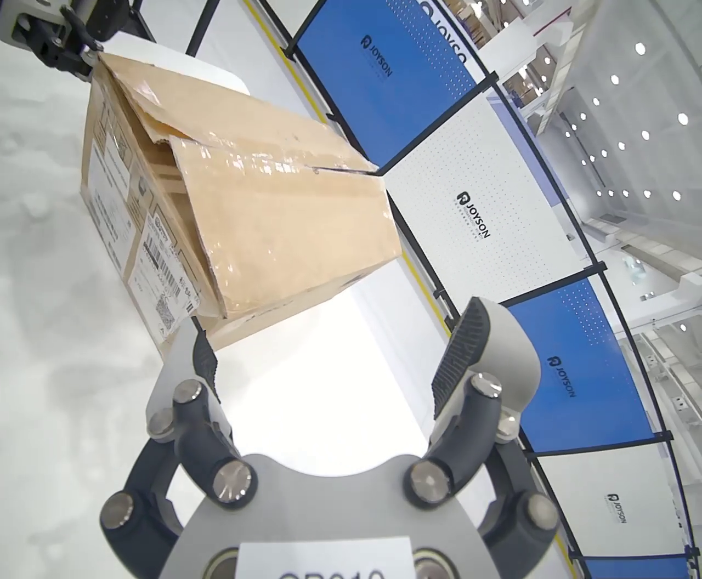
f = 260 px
Compute the depth of the point at [479, 223] in camera coordinates. A rough figure will do. Answer: 208 centimeters
Which object has the greater depth, the point at [97, 425] or the point at [179, 58]? Answer: the point at [179, 58]
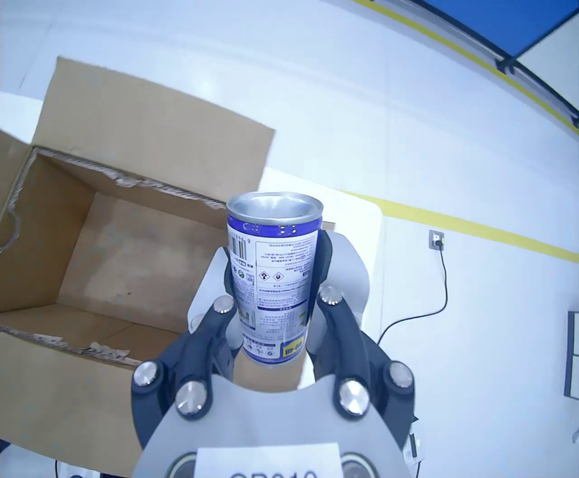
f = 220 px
Compute the depth of the point at [284, 94] in camera coordinates. A rough figure will do. Answer: 125 centimeters
Which object has the greater depth, the point at [404, 87] or the point at [323, 126]? Answer: the point at [404, 87]
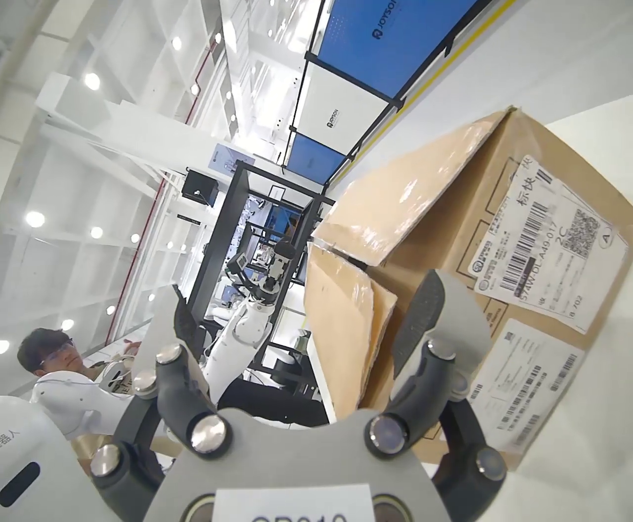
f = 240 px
Compute the depth of the point at [391, 146] in camera coordinates. A rough figure will do. Answer: 241 centimeters
Which object has the greater depth, the point at [454, 51] or the point at [545, 88]? Answer: the point at [454, 51]
